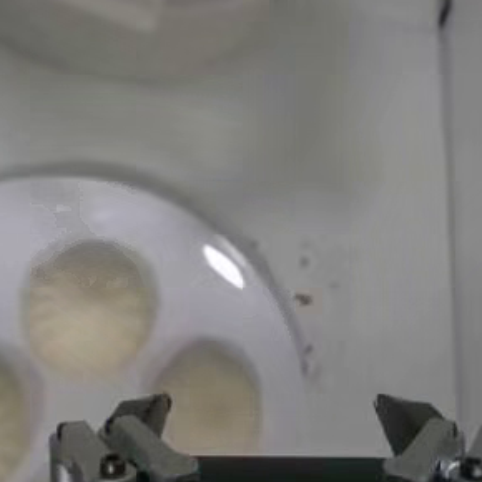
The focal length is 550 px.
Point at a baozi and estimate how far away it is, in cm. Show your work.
Pixel: (90, 303)
Opposite edges: (22, 307), (155, 307)
Apparent span = 155 - 22 = 133 px
True span ≈ 8.6 cm
Depth = focal length × true span / apparent span = 550 × 8.6 / 133 = 35.6 cm
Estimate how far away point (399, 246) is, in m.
0.471
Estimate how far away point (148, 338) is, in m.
0.376
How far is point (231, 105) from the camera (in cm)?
43.6
